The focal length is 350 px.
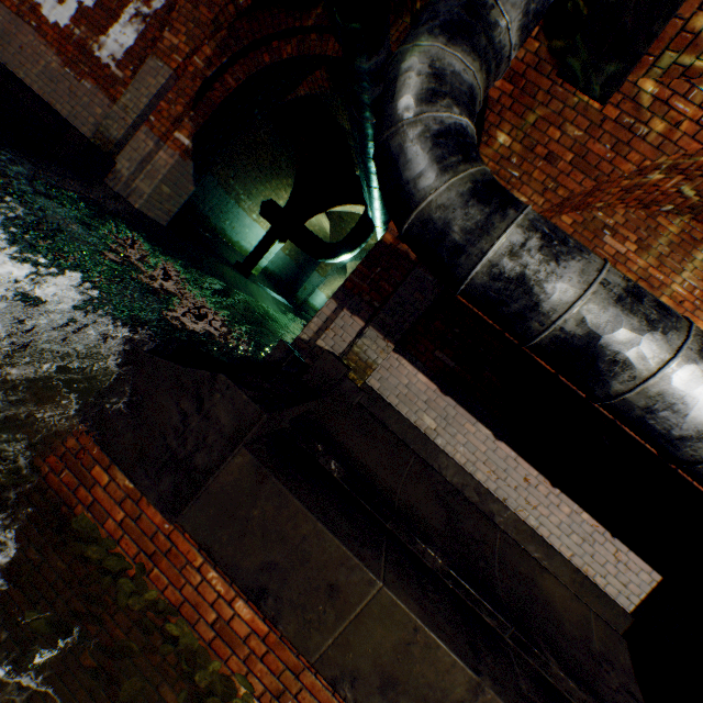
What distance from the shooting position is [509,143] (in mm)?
3928

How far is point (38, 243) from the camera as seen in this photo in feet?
12.0

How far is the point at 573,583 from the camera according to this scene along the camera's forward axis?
4.02 meters

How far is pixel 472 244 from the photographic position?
6.20 feet

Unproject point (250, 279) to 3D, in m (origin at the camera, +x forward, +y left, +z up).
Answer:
(10.52, 3.01, 2.15)

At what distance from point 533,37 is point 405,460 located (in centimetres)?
451

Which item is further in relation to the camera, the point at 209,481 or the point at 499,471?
the point at 499,471

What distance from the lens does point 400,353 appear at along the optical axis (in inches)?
179

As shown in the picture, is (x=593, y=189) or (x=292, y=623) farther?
(x=593, y=189)

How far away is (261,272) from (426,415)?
18700 mm

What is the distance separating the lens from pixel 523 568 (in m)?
3.82

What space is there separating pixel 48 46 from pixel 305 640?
28.9 ft

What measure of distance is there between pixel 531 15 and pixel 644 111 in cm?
199

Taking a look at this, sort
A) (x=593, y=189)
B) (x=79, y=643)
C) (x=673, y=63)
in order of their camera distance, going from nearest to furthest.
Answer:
(x=79, y=643), (x=673, y=63), (x=593, y=189)

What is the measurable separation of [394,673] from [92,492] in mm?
2385

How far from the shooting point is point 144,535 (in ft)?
8.17

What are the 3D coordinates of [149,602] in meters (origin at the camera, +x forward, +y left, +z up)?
(2.37, 1.36, -1.69)

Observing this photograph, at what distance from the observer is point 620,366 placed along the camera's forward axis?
5.81 ft

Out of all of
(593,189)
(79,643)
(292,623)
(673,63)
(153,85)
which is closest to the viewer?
(292,623)

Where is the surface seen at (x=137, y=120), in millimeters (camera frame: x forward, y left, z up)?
(5145, 3127, 3384)

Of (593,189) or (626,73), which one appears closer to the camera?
(626,73)

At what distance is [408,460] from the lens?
4.09 meters

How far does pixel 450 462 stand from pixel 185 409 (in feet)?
10.4
